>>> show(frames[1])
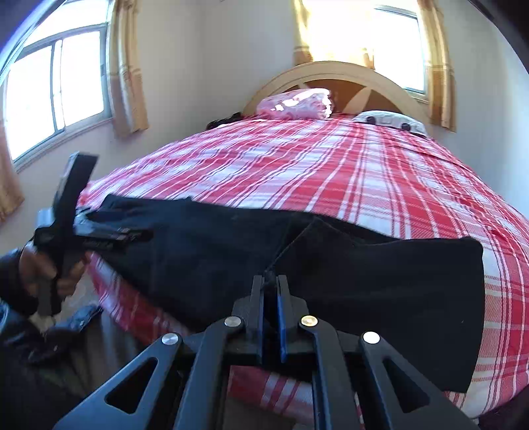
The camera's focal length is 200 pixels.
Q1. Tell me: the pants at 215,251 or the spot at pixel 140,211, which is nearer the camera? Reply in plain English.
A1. the pants at 215,251

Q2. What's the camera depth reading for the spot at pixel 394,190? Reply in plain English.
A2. Around 296 millimetres.

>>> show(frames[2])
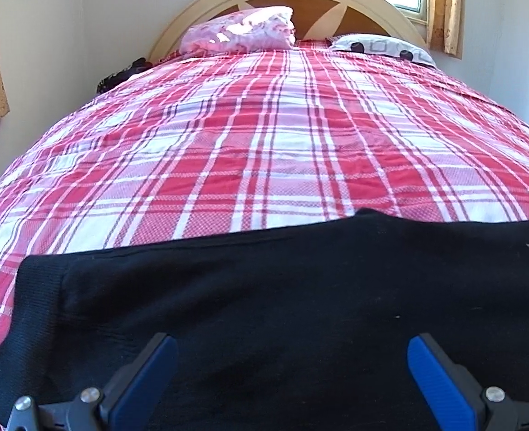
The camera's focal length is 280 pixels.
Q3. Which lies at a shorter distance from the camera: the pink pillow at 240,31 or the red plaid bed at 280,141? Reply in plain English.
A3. That's the red plaid bed.

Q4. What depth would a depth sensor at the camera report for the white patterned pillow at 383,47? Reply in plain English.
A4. Around 1156 millimetres.

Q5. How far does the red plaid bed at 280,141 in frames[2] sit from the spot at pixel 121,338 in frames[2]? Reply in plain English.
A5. I'd say 251 millimetres.

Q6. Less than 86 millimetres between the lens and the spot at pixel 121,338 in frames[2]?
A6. Nope

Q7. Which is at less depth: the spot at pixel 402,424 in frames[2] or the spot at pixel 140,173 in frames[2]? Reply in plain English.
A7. Should be the spot at pixel 402,424 in frames[2].

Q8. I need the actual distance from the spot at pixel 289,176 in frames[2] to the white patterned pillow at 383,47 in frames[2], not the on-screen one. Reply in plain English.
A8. My estimate is 1370 millimetres.

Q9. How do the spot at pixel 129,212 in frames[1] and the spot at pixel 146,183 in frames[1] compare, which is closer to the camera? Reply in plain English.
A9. The spot at pixel 129,212 in frames[1], by the look of it.

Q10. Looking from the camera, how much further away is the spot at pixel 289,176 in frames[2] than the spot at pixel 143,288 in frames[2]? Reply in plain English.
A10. Just about 109 millimetres.

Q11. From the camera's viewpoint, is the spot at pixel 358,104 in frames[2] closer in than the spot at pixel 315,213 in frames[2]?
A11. Nope

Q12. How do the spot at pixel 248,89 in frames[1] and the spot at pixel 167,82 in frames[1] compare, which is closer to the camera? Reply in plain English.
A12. Going with the spot at pixel 167,82 in frames[1].

